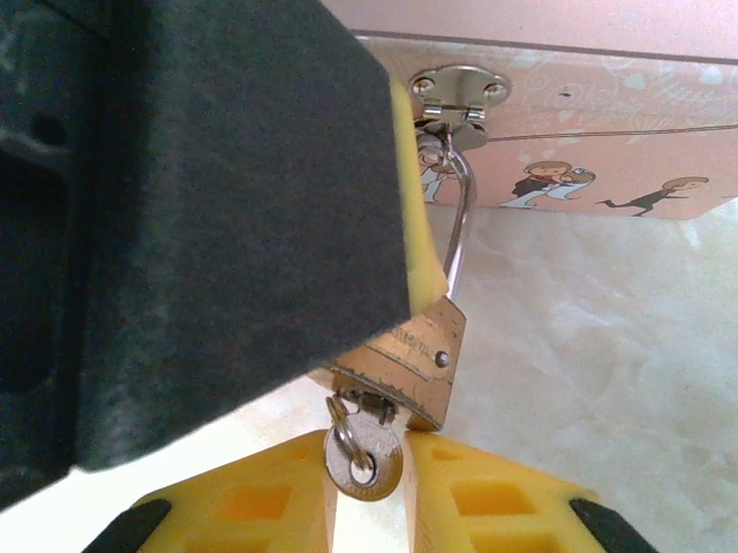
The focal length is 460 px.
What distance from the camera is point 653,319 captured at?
0.17 meters

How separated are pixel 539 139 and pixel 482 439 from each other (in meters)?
0.10

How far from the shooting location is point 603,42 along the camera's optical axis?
9.4 centimetres

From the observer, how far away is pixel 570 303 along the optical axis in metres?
0.17

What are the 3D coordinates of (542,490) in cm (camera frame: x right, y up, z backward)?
(2.6, -3.1, -6.6)

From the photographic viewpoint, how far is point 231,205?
40mm

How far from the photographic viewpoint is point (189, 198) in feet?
0.12

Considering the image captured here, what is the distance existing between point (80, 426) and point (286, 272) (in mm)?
21

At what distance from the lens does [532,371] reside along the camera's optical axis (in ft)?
0.54

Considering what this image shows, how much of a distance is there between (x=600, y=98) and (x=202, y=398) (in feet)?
0.36

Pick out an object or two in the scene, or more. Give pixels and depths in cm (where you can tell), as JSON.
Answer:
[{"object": "hasp", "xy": [460, 90], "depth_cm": 10.5}, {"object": "key", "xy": [363, 460], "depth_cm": 7.9}, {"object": "silvery shackle", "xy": [458, 218]}, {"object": "pink tin", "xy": [610, 127], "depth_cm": 11.8}]

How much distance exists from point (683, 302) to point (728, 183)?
48 mm

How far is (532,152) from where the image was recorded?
0.436ft

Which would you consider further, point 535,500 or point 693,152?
point 693,152

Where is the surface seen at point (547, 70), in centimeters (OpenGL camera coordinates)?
(3.9, 4.6, -9.8)

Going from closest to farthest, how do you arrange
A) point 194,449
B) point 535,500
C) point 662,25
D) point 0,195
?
1. point 0,195
2. point 535,500
3. point 662,25
4. point 194,449

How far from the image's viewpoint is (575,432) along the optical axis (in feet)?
0.53

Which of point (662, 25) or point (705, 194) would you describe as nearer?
point (662, 25)
